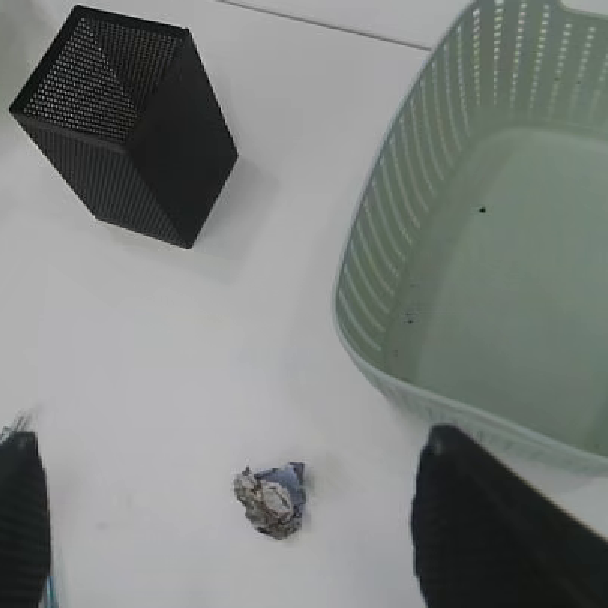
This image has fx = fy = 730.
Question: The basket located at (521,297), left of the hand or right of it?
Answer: right

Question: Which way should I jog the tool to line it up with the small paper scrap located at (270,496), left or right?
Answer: right

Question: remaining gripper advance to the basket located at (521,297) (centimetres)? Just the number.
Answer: 23.8

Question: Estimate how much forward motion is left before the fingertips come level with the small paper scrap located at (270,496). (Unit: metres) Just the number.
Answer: 0.180

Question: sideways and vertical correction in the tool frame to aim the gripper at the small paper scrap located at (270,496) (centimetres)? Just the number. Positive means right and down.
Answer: 2.4, 15.8

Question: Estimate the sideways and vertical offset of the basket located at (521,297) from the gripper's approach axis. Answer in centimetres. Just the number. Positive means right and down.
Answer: 15.4, 8.3

